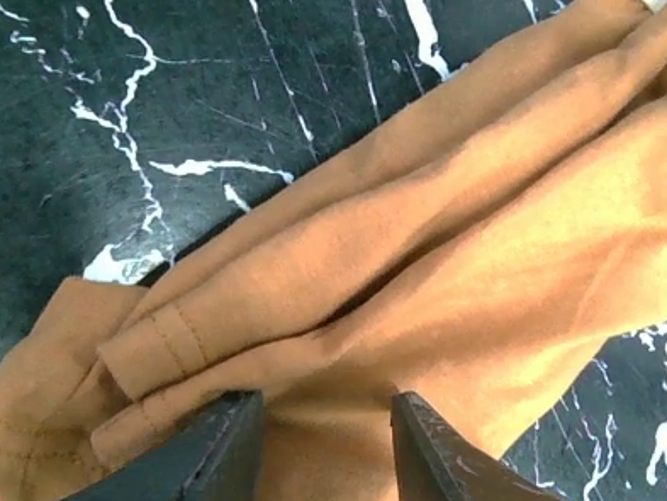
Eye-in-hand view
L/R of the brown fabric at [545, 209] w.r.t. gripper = right
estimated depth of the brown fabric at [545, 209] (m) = 0.149
